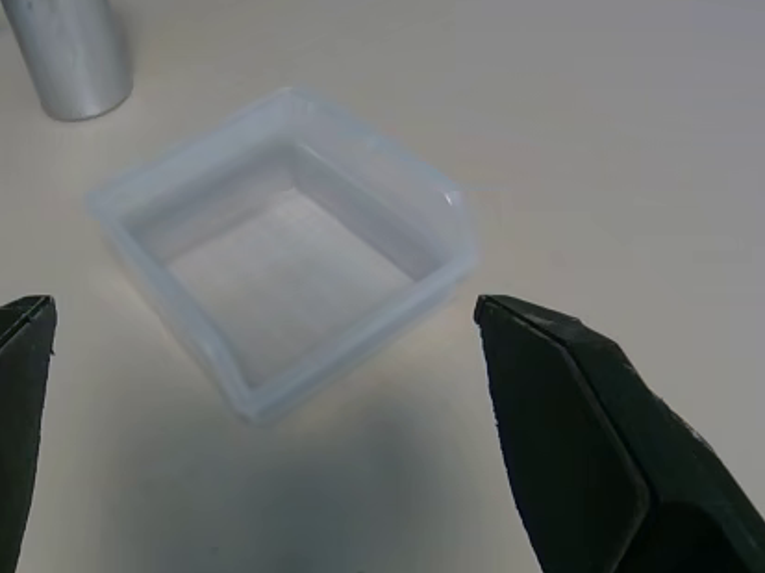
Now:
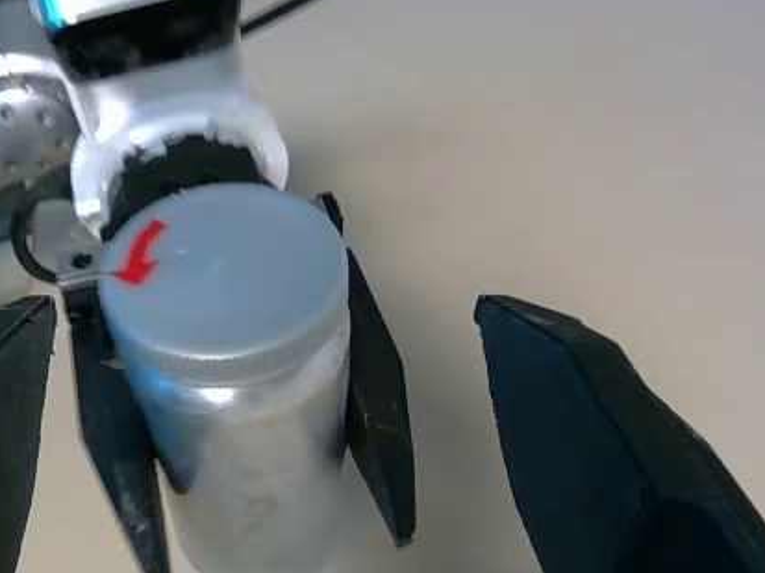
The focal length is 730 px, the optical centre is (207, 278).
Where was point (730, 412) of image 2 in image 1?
[291, 55]
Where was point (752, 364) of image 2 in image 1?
[303, 28]
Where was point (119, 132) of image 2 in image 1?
out of view
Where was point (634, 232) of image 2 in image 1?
out of view
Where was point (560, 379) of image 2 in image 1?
on the gripper
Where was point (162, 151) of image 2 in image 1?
out of view
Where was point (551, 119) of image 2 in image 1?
out of view
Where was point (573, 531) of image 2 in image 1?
on the gripper
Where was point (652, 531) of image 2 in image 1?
on the gripper
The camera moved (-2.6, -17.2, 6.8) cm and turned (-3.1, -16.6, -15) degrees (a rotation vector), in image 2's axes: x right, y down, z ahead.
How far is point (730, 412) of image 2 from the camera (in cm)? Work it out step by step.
In image 1: (291, 55)
Lens distortion: too large to triangulate
Depth ≈ 30.2 cm
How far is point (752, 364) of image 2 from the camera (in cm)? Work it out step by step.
In image 1: (303, 28)
Lens distortion: too large to triangulate
Depth ≈ 31.5 cm
